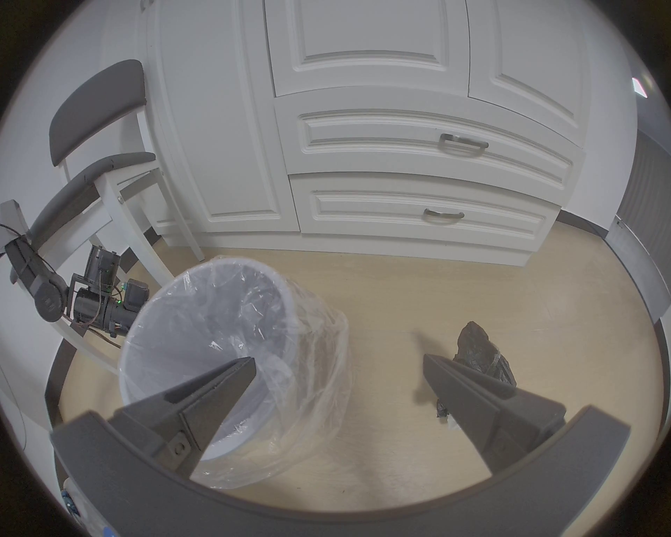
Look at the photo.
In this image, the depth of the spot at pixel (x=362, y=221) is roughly 48.2cm.
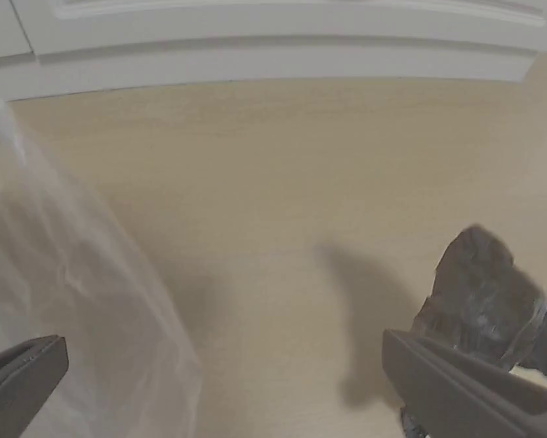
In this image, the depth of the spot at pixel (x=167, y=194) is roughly 35.5cm.
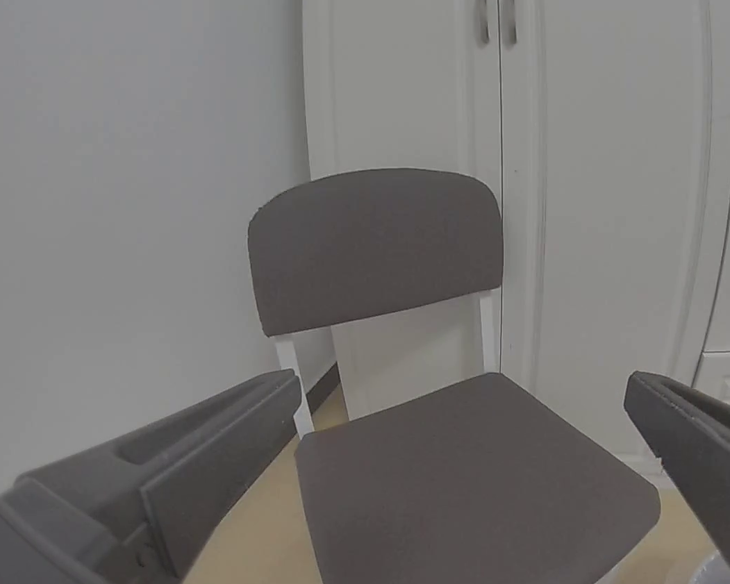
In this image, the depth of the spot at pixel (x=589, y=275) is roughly 54.9cm.
